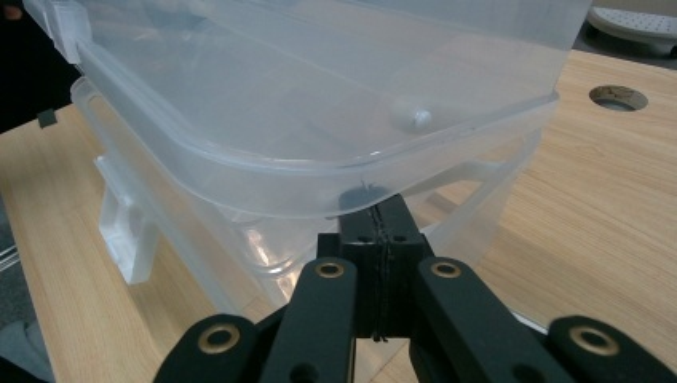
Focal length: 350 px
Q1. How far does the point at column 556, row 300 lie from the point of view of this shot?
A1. 21.4 centimeters.

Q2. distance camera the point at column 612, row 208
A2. 25.7 centimeters.

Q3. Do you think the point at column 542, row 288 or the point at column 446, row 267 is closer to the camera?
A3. The point at column 446, row 267.

